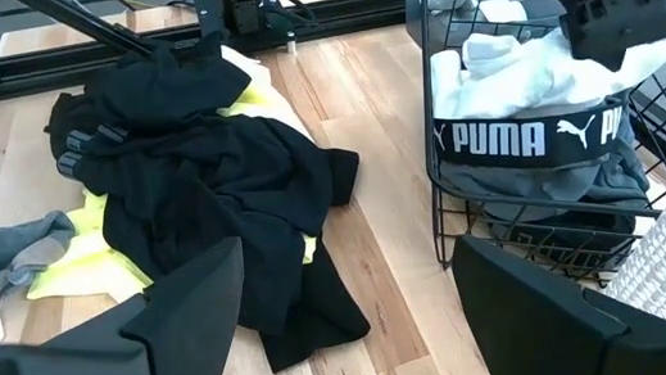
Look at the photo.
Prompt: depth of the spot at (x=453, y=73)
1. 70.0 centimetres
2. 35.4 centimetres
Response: 2.

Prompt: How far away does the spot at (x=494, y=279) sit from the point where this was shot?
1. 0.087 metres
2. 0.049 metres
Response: 1.

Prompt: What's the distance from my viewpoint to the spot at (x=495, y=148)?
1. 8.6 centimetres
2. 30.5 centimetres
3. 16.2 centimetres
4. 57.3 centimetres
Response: 2.

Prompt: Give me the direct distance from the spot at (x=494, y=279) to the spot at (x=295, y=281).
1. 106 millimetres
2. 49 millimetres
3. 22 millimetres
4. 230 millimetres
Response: 4.

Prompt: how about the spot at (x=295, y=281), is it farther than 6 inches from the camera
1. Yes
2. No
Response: 1.

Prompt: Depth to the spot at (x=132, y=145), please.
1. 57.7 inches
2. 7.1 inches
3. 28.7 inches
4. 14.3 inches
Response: 4.

